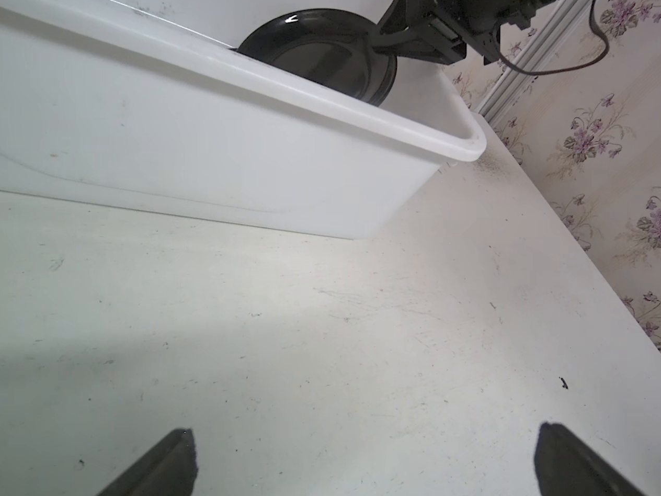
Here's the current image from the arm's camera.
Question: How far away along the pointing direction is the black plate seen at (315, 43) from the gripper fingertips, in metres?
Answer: 0.329 metres.

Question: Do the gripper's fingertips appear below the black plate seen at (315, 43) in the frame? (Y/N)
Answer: Y.

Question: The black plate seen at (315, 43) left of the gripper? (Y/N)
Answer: Y.

